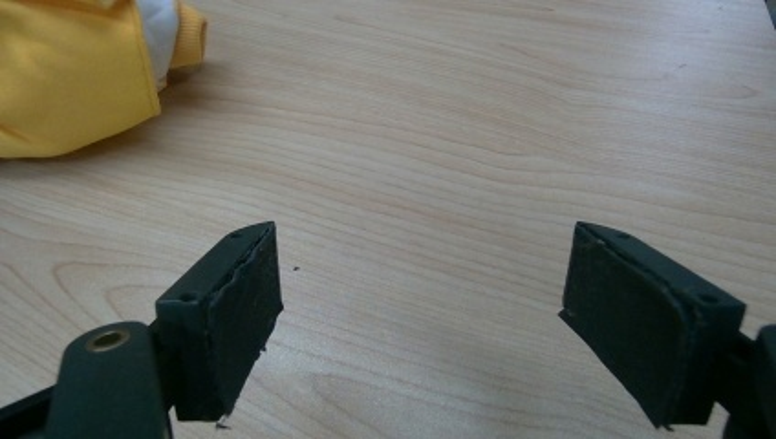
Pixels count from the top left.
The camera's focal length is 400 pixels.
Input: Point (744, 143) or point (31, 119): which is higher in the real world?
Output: Point (31, 119).
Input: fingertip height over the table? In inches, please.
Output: Approximately 1.6 in.
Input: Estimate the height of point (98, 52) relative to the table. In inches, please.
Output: Approximately 1.9 in.
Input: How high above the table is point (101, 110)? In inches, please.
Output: Approximately 1.1 in.
